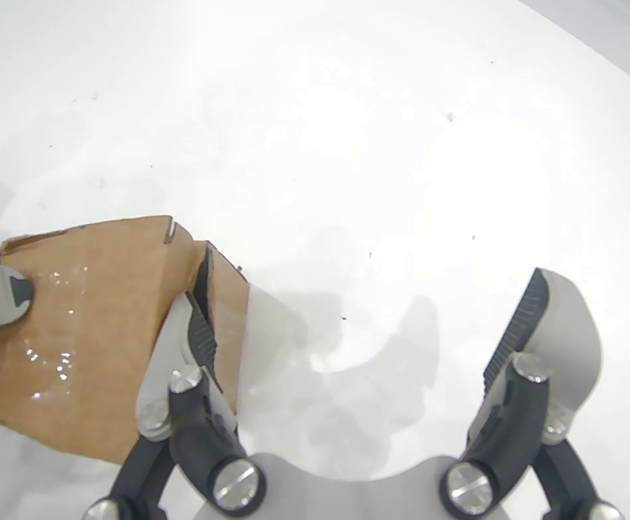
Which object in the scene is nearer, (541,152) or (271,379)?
(271,379)

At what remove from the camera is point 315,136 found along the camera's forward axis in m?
0.25

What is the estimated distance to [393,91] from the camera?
26.1 cm

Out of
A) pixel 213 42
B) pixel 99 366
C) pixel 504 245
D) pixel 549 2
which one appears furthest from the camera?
pixel 549 2

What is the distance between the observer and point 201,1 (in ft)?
0.95

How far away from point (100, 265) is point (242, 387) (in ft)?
0.37

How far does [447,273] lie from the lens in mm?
212

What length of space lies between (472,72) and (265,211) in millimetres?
223

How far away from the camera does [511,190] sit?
0.764 feet

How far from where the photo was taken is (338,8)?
0.29 m

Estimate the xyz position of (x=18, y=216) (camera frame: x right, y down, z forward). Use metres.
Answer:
(-0.203, -0.030, 0.224)

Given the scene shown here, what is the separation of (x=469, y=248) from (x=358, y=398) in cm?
12.9

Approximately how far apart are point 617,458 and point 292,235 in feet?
0.85

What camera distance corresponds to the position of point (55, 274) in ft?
0.37

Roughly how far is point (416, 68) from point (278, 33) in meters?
0.12

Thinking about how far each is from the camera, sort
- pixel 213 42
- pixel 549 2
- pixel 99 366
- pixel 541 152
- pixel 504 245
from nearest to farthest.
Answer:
pixel 99 366 → pixel 504 245 → pixel 541 152 → pixel 213 42 → pixel 549 2

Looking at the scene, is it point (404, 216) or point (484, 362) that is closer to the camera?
point (484, 362)

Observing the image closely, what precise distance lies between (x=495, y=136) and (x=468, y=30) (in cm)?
12.0

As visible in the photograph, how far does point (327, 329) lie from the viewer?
0.20 metres

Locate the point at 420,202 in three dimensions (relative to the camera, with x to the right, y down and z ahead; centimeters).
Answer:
(8.1, -4.4, 22.9)

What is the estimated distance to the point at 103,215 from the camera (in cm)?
22.4

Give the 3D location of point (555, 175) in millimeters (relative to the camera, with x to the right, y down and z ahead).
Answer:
(197, -70, 237)
